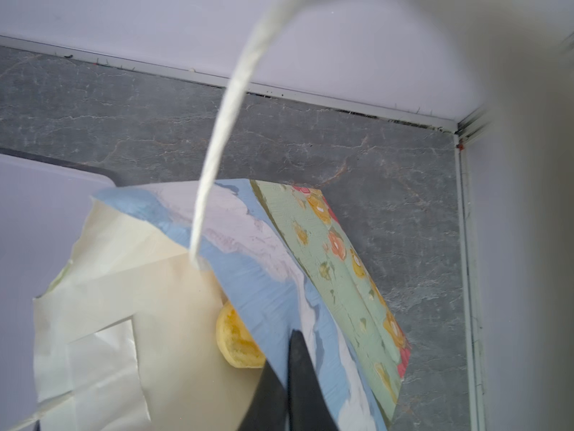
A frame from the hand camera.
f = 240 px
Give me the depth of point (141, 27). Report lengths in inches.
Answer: 15.4
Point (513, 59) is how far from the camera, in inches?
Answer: 14.6
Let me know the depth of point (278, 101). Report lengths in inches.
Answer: 17.9
